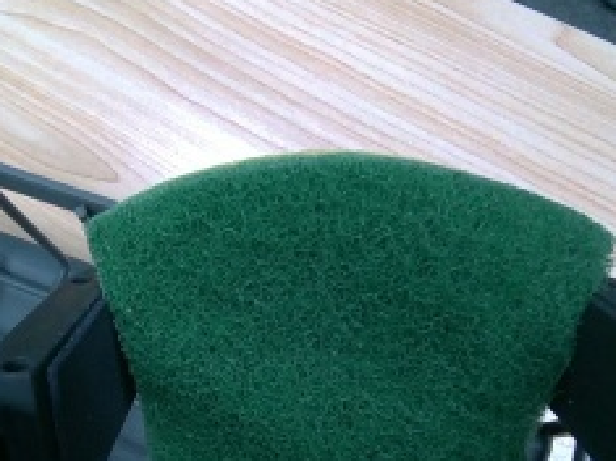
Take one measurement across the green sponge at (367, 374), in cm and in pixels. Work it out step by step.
Real span ≈ 6.3 cm
Opposite edges: (134, 374), (559, 374)
Span in the image = 559 - 134 = 425 px
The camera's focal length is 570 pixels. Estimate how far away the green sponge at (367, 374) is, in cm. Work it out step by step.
Distance = focal length · real span / span in the image = 570 · 6.3 / 425 = 8.4 cm
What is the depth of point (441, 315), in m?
0.081
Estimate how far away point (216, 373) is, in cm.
8.2
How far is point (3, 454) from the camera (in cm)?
6.7
